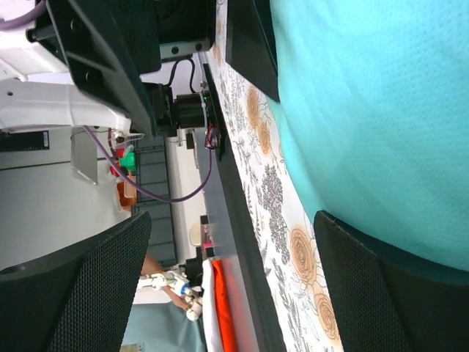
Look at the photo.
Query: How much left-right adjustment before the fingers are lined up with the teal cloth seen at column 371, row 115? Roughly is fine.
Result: 5 cm right
